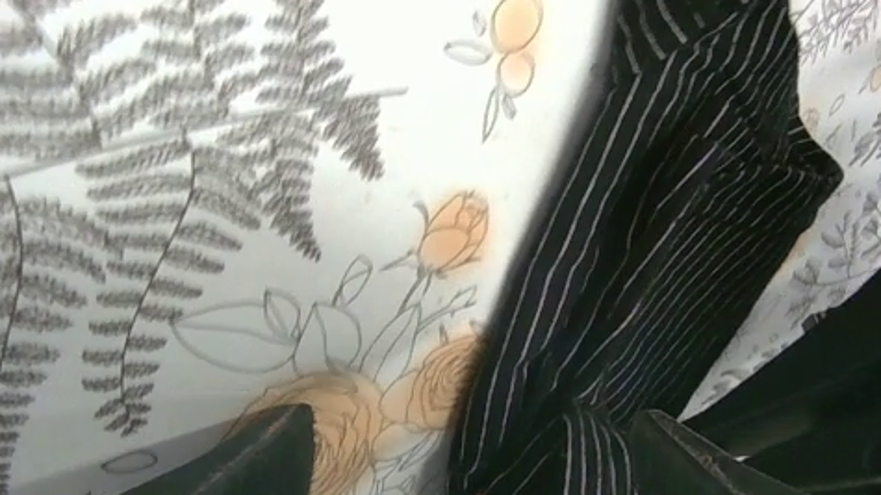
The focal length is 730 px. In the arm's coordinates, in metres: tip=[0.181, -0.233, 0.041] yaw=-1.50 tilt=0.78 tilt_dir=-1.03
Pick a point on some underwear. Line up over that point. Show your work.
Underwear: pixel (640, 293)
Where the gripper would land: (400, 374)
Gap right in the image ~ 0.061 m
Gap up in the image ~ 0.007 m
Image right, in the arm's axes = (cos(yaw), sin(yaw)) = (cos(-1.50), sin(-1.50)) = (0.071, -0.997)
Image up, in the arm's axes = (-sin(yaw), cos(yaw)) = (0.997, 0.071)
Move = gap right * image right + gap up * image up = 0.061 * (0.071, -0.997) + 0.007 * (0.997, 0.071) = (0.011, -0.060) m
Target = tip + move = (0.181, -0.233) + (0.011, -0.060) = (0.192, -0.293) m
Distance to move = sqrt(0.011**2 + (-0.060)**2) = 0.061 m
Lined up before the move (within 0.02 m)? 0.061 >= 0.02, so no
